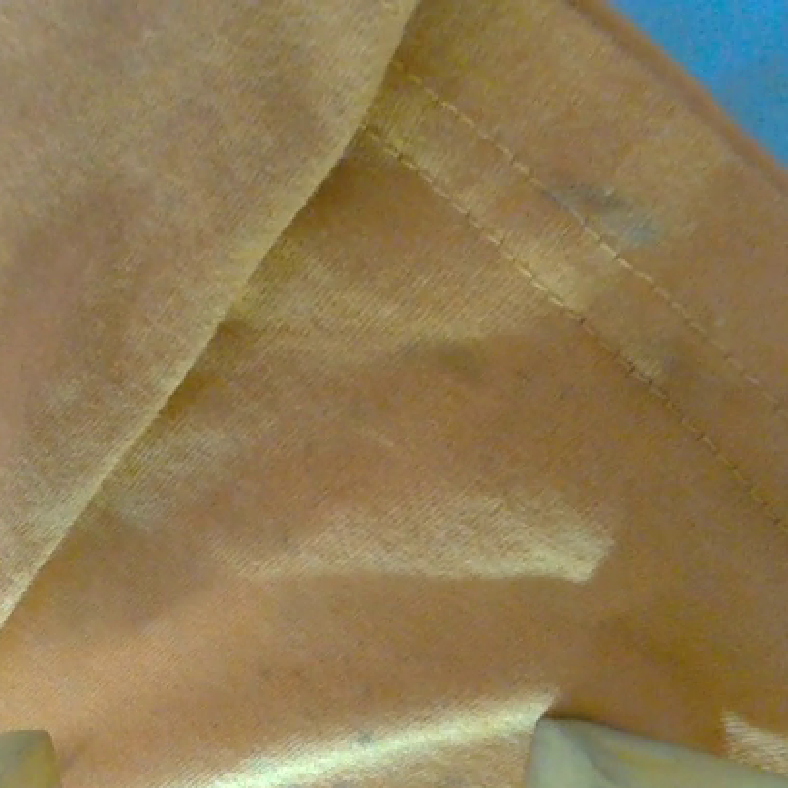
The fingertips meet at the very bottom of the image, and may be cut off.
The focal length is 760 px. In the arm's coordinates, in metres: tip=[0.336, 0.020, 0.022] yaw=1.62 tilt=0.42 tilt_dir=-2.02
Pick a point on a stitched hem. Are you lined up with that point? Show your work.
Stitched hem: at (589, 291)
Where the gripper would land: (319, 722)
Offset right in the picture ≈ 0.031 m
Offset up in the picture ≈ 0.056 m
Picture right, in the arm's axes = (cos(yaw), sin(yaw)) = (cos(1.62), sin(1.62)) = (-0.049, 0.999)
Picture up, in the arm's axes = (-sin(yaw), cos(yaw)) = (-0.999, -0.049)
Move = offset right × picture right + offset up × picture up = 0.031 × (-0.049, 0.999) + 0.056 × (-0.999, -0.049) = (-0.057, 0.028) m
Target = tip + move = (0.336, 0.020) + (-0.057, 0.028) = (0.279, 0.048) m
Distance to move = √((-0.057)² + 0.028²) = 0.064 m
Lined up (within 0.02 m)? 0.064 ≥ 0.02, so no
